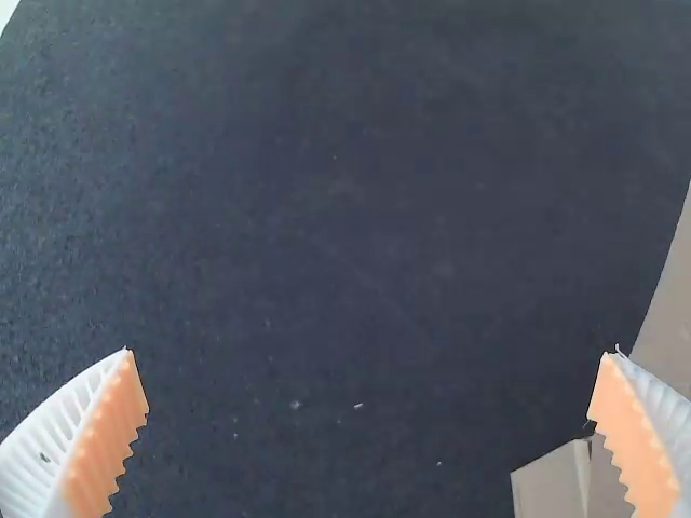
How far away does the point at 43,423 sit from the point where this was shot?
~95 millimetres.

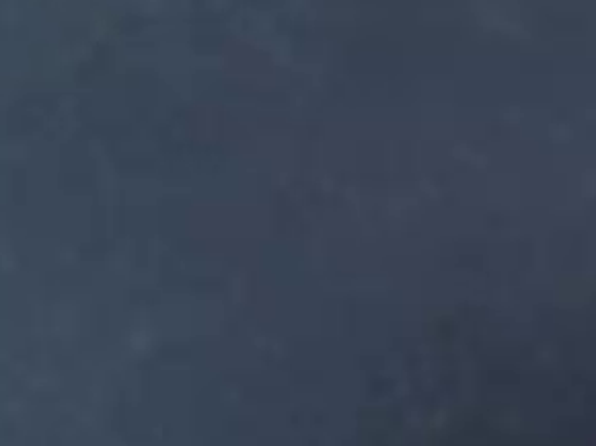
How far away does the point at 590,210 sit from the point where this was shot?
~467 millimetres.

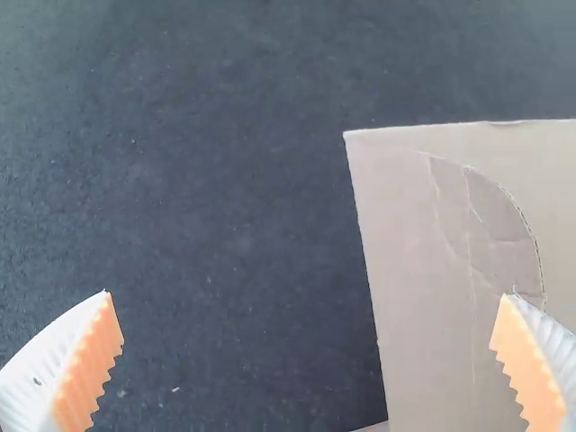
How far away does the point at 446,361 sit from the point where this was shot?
~193 millimetres.

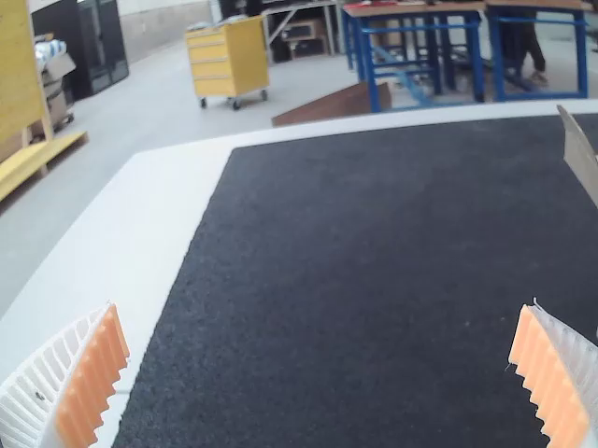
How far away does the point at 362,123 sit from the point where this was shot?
~993 millimetres.

